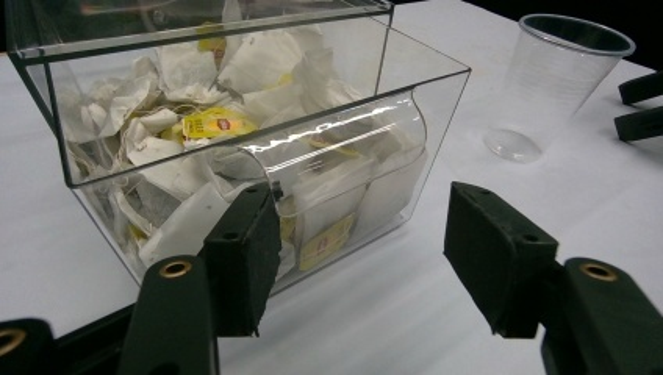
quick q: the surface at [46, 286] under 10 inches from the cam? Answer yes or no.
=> Yes.
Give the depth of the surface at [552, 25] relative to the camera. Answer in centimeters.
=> 24.4
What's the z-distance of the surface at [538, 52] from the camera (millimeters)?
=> 223
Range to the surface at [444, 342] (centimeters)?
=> 16.4
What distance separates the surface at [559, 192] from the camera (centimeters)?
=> 25.1
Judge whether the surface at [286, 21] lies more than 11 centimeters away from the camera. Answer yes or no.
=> Yes.
